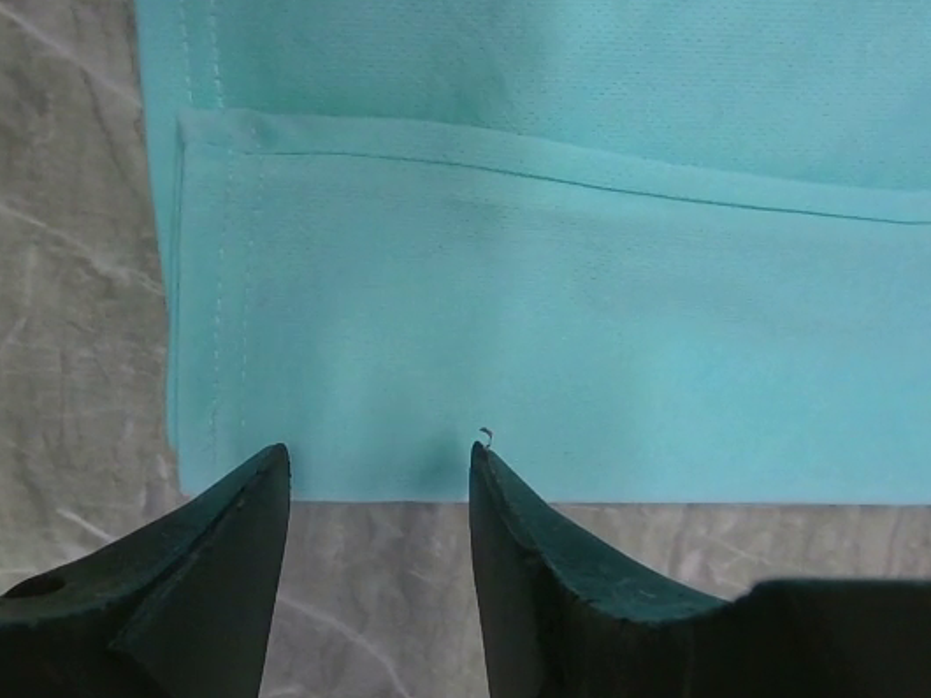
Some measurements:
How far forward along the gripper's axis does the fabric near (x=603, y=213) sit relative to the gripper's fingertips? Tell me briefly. Roughly 0.052 meters ahead of the tips.
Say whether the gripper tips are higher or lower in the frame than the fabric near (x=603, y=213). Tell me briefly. The gripper tips are lower in the frame.
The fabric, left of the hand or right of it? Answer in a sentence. For the fabric, it's right.
